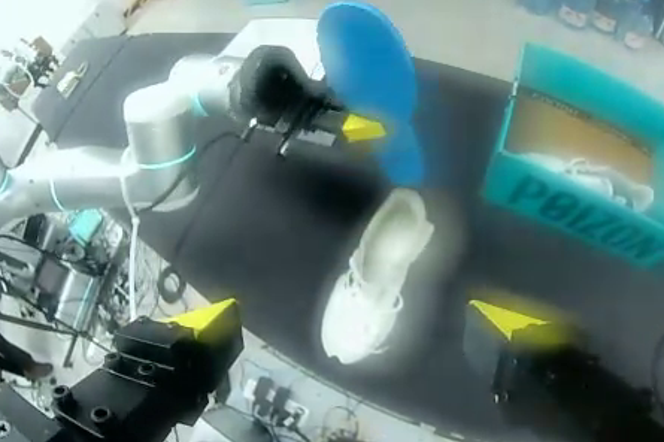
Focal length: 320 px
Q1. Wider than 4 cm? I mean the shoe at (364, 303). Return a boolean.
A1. True

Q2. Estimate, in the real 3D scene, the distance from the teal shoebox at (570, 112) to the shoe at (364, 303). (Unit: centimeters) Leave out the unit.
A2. 59.2

